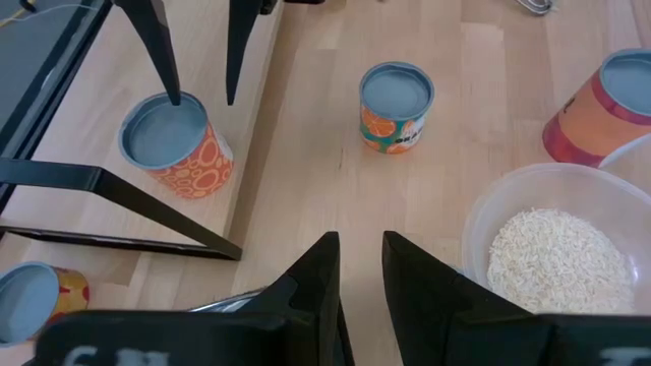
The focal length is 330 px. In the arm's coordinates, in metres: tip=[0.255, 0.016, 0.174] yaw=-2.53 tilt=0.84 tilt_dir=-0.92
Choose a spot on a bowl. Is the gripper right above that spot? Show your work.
Bowl: at (573, 188)
Spot straight below the gripper: (351, 314)
Error right in the picture ~ 0.182 m
Error up in the picture ~ 0.089 m
Picture right, in the arm's axes = (cos(yaw), sin(yaw)) = (cos(-2.53), sin(-2.53)) = (-0.819, -0.574)
Picture up, in the arm's axes = (-sin(yaw), cos(yaw)) = (0.574, -0.819)
Move = error right * picture right + error up * picture up = 0.182 * (-0.819, -0.574) + 0.089 * (0.574, -0.819) = (-0.098, -0.177) m
New position = tip + move = (0.255, 0.016) + (-0.098, -0.177) = (0.157, -0.161) m
Length of the move = sqrt((-0.098)**2 + (-0.177)**2) = 0.202 m
Lined up (within 0.02 m)? 0.202 >= 0.02, so no
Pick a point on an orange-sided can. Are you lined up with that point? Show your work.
Orange-sided can: at (600, 125)
Spot straight below the gripper: (351, 314)
Error right in the picture ~ 0.198 m
Error up in the picture ~ 0.127 m
Picture right, in the arm's axes = (cos(yaw), sin(yaw)) = (cos(-2.53), sin(-2.53)) = (-0.819, -0.574)
Picture up, in the arm's axes = (-sin(yaw), cos(yaw)) = (0.574, -0.819)
Move = error right * picture right + error up * picture up = 0.198 * (-0.819, -0.574) + 0.127 * (0.574, -0.819) = (-0.089, -0.218) m
New position = tip + move = (0.255, 0.016) + (-0.089, -0.218) = (0.166, -0.202) m
Length of the move = sqrt((-0.089)**2 + (-0.218)**2) = 0.235 m
Lined up (within 0.02 m)? 0.235 >= 0.02, so no
